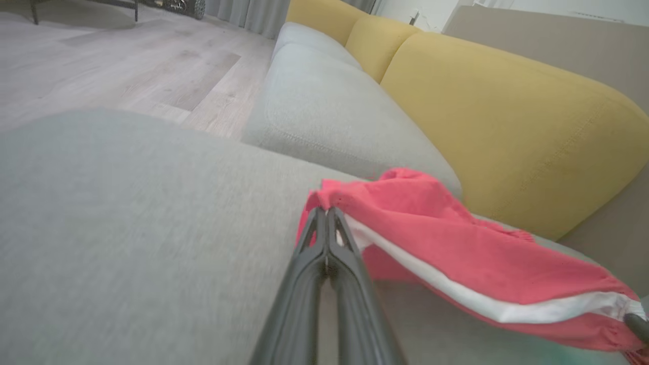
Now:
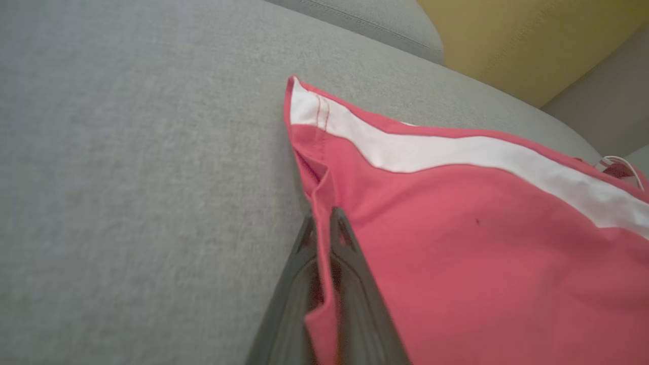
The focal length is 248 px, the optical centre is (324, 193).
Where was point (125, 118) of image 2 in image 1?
[250, 294]
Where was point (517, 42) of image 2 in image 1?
[527, 186]
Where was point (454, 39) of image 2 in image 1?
[469, 177]
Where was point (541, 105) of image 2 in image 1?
[562, 234]
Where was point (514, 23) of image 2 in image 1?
[522, 170]
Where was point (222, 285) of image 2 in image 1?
out of view
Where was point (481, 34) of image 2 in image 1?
[494, 176]
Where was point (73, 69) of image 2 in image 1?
[218, 254]
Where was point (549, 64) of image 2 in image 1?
[561, 202]
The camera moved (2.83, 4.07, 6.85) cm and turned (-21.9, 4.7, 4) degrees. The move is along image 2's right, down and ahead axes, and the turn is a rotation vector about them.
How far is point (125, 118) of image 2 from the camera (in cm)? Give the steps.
In image 1: (250, 294)
Lens distortion: small
Without the rotation = (250, 294) rotated by (21.9, -4.7, -4) degrees = (238, 201)
Disparity in x = 238 - 125 = 113 px
Pixels from centre = 238 - 324 = -86 px
Depth = (focal length * move right - pixels from centre * move ahead) / disparity = (248 * 2.83 - (-86) * 6.85) / 113 = (701.84 - (-589.1)) / 113 = 1290.94 / 113 = 11.4 cm
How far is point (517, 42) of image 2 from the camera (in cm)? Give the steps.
In image 1: (527, 186)
Lens distortion: too large to triangulate
Depth ≈ 48.2 cm
